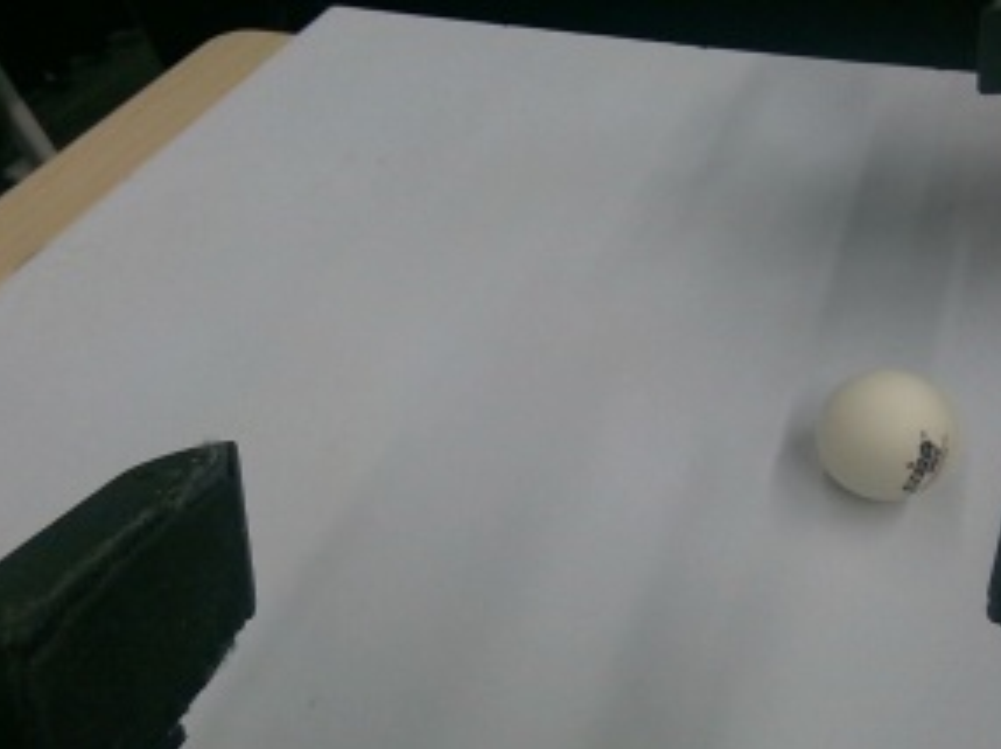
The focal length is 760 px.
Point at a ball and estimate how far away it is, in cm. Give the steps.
Position in the image: (883, 432)
Edge pixels: (836, 482), (933, 386)
Span in pixels = √((933 − 836)² + (482 − 386)²) = 136 px
Real span ≈ 3.9 cm
Distance from the camera = focal length × real span / span in pixels = 760 × 3.9 / 136 = 21.8 cm
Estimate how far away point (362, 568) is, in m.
0.246
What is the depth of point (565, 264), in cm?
32.8
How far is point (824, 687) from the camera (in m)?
0.211
